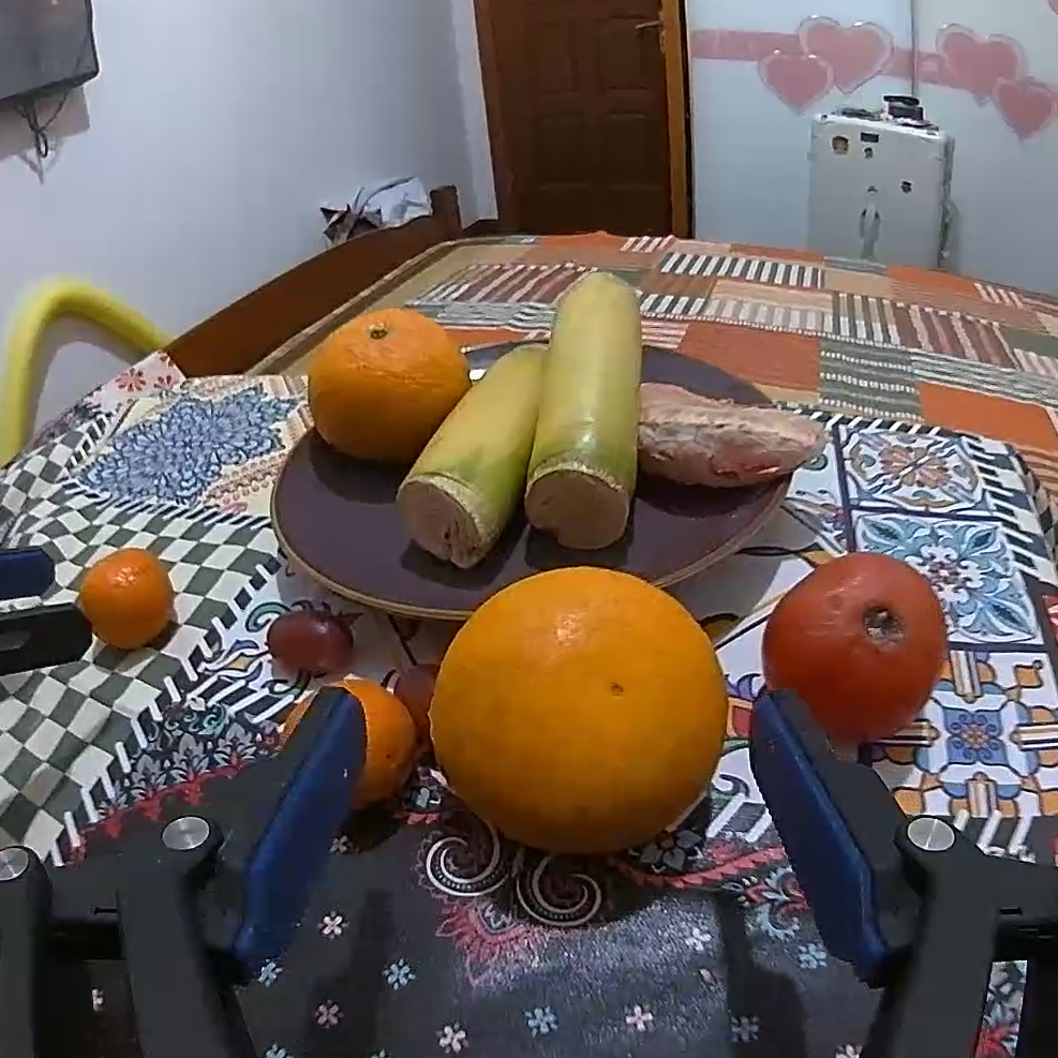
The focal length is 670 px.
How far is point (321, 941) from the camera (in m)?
0.12
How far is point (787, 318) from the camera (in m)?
0.86
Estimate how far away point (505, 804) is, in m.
0.12
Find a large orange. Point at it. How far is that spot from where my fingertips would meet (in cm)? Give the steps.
Where the fingertips would meet: pixel (558, 721), depth ≈ 12.9 cm
Large orange: pixel (581, 695), depth ≈ 12.2 cm
Ahead = object depth − fingertip depth = 12.2 − 12.9 = -0.7 cm
Right of the fingertips ≈ 0.4 cm
Down from the fingertips ≈ -0.7 cm
Distance = √(ahead² + right² + down²) = √((-0.7)² + 0.4² + (-0.7)²) = 1.1 cm
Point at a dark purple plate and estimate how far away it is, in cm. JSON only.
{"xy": [337, 520], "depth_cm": 23.1}
